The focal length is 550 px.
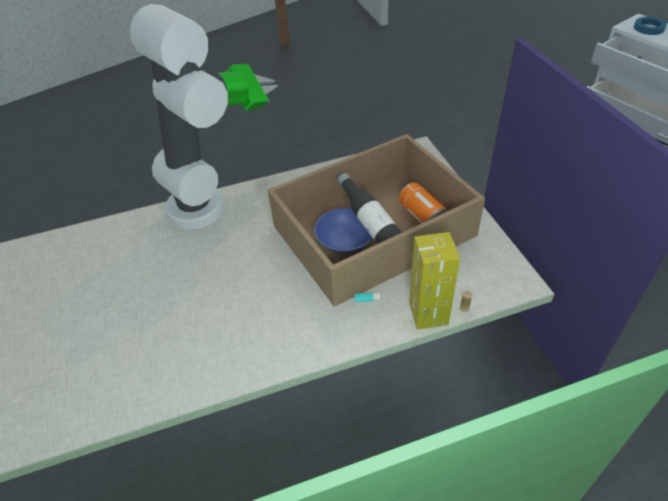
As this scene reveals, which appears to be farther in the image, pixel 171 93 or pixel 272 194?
pixel 272 194

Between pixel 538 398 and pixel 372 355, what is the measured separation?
14.51 inches

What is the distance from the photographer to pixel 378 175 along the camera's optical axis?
1435 mm

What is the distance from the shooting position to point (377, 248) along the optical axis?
3.720ft

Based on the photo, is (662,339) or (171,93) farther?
(662,339)

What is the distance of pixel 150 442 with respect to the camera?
164.3cm

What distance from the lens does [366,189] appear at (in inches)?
56.79

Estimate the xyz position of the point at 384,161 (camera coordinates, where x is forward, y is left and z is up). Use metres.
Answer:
(1.412, -0.131, 0.230)

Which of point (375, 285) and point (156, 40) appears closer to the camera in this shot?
point (156, 40)

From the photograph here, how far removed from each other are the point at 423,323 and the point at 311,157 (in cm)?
159.5

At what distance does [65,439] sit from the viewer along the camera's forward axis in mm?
1005

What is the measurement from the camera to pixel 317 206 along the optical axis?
4.557 ft

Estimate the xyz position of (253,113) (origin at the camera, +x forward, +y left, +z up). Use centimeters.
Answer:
(286.0, 42.2, 72.0)

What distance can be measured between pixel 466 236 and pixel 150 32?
81.0 centimetres

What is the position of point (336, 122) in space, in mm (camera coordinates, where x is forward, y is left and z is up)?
(2764, -11, 649)

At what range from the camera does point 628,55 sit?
82.72 inches

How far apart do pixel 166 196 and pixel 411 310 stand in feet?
5.246

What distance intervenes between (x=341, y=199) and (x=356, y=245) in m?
0.171

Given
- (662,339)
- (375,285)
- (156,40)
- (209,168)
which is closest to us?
(156,40)

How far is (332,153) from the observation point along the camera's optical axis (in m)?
2.587

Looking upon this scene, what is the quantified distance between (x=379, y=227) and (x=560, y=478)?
64.3 cm

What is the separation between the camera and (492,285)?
1205 millimetres

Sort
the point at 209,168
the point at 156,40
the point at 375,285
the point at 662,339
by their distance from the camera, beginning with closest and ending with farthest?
the point at 156,40, the point at 375,285, the point at 209,168, the point at 662,339
